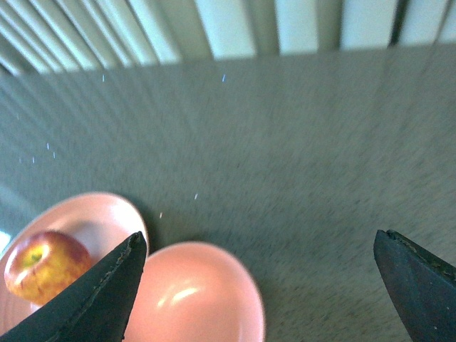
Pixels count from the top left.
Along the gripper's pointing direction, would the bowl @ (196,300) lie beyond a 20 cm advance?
No.
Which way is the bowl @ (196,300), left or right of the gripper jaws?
left
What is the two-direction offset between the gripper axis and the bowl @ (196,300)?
Left 4.1 cm and down 18.2 cm.
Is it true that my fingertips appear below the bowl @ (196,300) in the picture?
No.
